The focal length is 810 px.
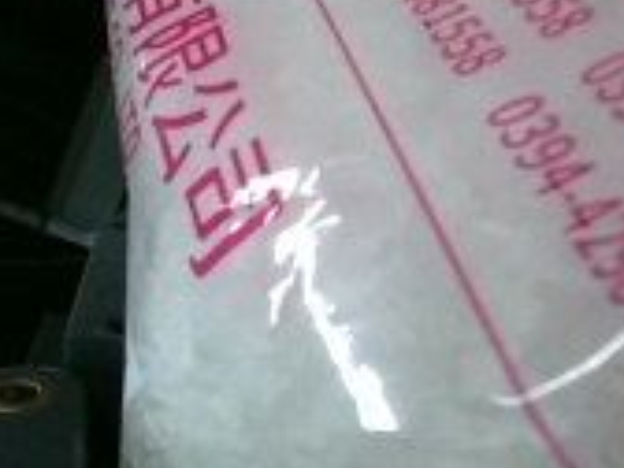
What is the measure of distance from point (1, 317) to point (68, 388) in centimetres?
186.8

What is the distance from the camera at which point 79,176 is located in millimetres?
1625

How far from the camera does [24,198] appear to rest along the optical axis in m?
1.65

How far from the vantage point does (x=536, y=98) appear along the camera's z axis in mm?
76

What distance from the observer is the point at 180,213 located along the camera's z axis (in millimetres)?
84

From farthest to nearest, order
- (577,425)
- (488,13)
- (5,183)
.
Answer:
1. (5,183)
2. (488,13)
3. (577,425)

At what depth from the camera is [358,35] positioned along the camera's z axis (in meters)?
0.09

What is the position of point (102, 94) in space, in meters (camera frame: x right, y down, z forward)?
(-0.439, -0.289, 1.656)

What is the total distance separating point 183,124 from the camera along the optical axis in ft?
0.29

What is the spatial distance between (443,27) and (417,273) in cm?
2.8

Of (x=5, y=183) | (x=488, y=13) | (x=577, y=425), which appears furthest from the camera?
(x=5, y=183)

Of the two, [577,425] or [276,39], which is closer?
[577,425]

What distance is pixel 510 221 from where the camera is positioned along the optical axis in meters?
0.07

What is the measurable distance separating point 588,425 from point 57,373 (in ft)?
0.17

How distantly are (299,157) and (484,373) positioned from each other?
0.093 ft

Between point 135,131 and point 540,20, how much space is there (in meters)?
0.04

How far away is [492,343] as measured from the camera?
0.218ft

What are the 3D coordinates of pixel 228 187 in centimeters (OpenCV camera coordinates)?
(-0.9, -0.5, 8.3)

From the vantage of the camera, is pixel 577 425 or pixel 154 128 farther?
pixel 154 128

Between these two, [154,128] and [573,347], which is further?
[154,128]

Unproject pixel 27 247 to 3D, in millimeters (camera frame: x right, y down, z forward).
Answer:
(-626, 28, 1720)

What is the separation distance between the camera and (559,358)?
64 millimetres

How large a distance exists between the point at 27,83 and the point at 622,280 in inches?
70.55
